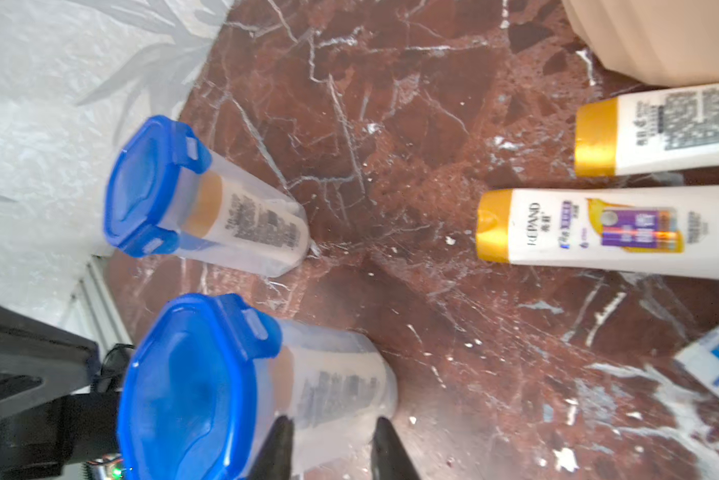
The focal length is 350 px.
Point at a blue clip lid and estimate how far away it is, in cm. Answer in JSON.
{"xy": [164, 148], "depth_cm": 21.2}
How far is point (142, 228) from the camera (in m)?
0.207
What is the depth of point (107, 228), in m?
0.233
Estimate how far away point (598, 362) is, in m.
0.181
